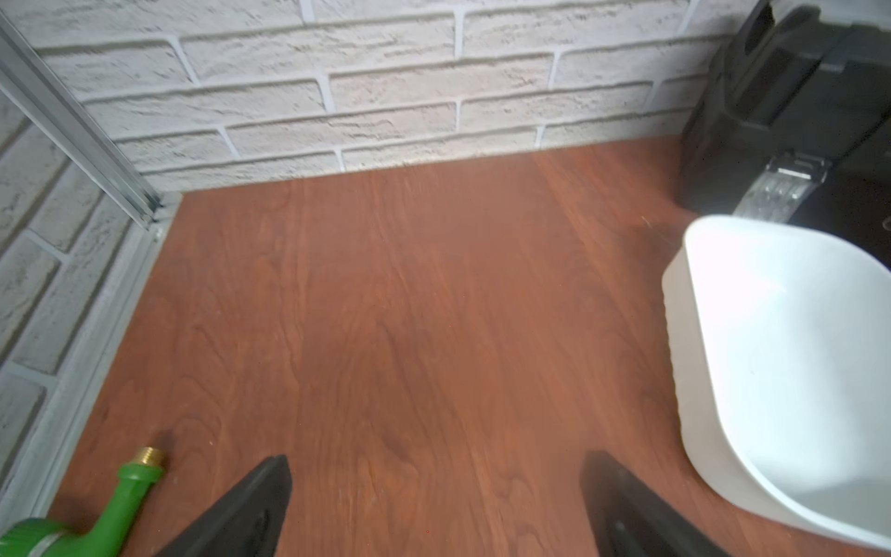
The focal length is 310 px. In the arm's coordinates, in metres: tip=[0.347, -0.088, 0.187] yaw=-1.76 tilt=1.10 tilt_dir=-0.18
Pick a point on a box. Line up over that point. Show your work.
Box: pixel (694, 385)
Going straight down, the gripper lands at: (444, 499)
Offset right in the picture ≈ 0.201 m
Offset up in the picture ≈ 0.069 m
Picture right, in the arm's axes = (cos(yaw), sin(yaw)) = (cos(-1.76), sin(-1.76)) = (-0.188, -0.982)
Picture up, in the arm's axes = (-sin(yaw), cos(yaw)) = (0.982, -0.188)
Move = offset right * picture right + offset up * picture up = 0.201 * (-0.188, -0.982) + 0.069 * (0.982, -0.188) = (0.030, -0.210) m
Goal = tip + move = (0.347, -0.088) + (0.030, -0.210) = (0.377, -0.298) m
Distance to move = sqrt(0.030^2 + (-0.210)^2) = 0.212 m
Already lined up (within 0.02 m)? 0.212 >= 0.02, so no
